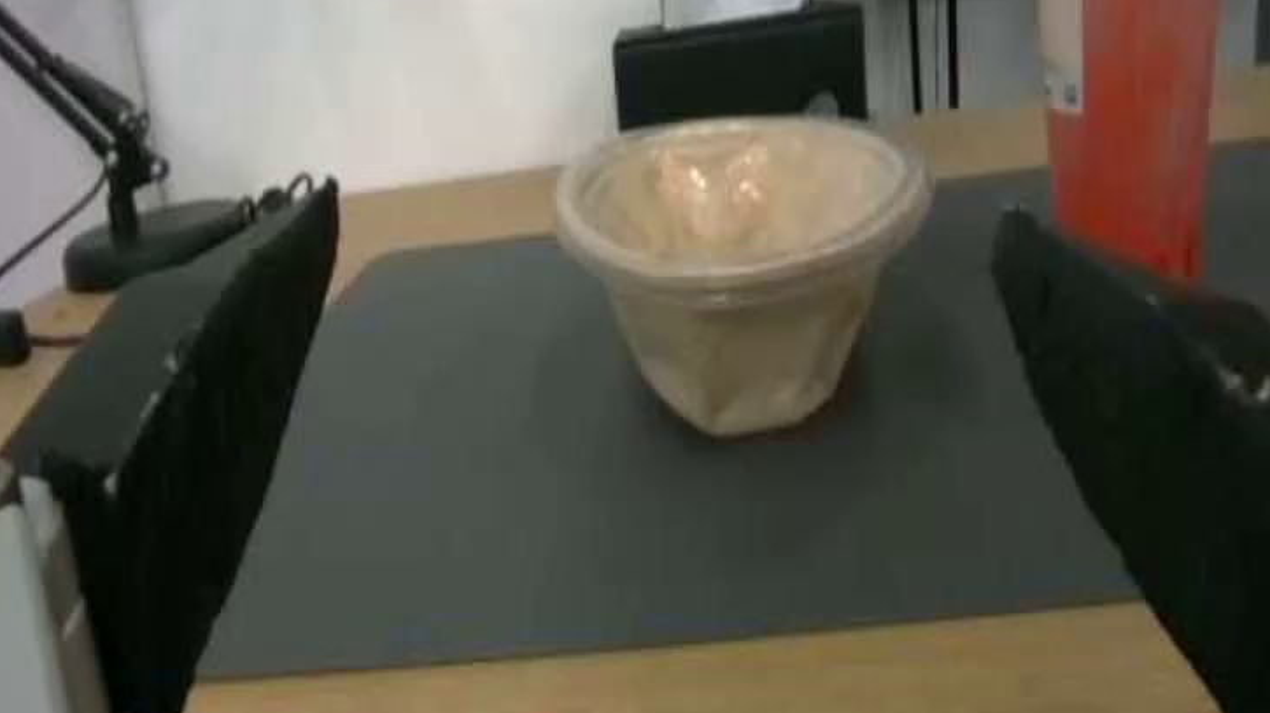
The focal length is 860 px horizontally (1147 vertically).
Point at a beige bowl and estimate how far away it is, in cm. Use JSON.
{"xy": [741, 328], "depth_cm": 29.3}
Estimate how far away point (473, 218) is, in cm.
70.4
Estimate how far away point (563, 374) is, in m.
0.405
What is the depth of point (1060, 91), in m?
0.374
